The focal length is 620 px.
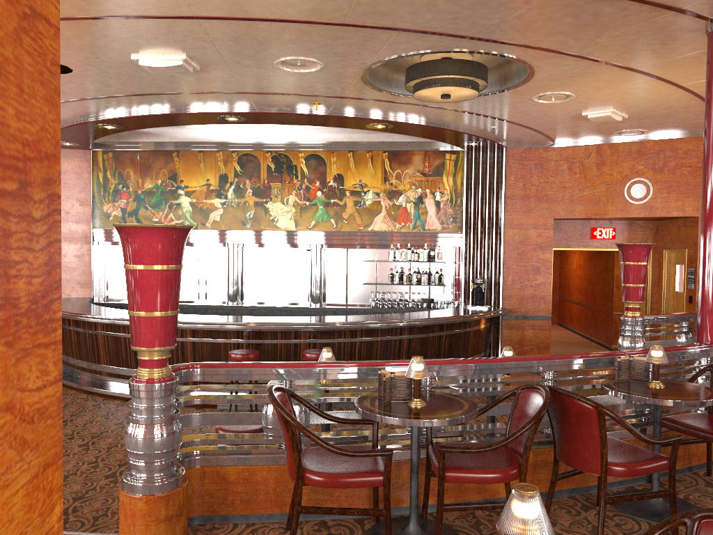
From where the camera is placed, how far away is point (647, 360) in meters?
3.70

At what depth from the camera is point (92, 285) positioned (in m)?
10.6

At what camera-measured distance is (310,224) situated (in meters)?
10.3

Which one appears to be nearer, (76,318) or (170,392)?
(170,392)

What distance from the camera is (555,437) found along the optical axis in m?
3.37

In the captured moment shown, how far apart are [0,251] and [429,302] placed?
9.28 m

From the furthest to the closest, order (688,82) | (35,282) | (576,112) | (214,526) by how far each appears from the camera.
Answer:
(576,112) > (688,82) > (214,526) > (35,282)

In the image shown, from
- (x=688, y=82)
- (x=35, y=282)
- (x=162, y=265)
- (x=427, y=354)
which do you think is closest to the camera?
(x=35, y=282)

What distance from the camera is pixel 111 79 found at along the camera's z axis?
20.5ft

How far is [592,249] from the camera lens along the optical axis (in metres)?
10.1

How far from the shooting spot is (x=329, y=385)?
11.6ft

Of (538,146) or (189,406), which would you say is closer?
(189,406)

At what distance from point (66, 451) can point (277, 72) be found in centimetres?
409

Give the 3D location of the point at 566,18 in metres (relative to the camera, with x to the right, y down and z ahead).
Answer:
(1.52, -1.86, 4.46)

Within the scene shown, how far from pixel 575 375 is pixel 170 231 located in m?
2.63

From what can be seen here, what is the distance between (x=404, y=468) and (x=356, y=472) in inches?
26.2

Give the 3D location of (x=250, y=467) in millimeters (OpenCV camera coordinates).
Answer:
(-585, 1056, 3403)

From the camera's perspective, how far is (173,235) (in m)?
2.98

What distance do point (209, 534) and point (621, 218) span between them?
8.08 metres

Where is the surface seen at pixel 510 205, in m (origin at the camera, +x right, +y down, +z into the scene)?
(2.41, -1.10, 9.69)

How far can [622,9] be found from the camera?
428cm

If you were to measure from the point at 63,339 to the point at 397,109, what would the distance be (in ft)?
18.3

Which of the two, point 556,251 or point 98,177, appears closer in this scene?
point 98,177
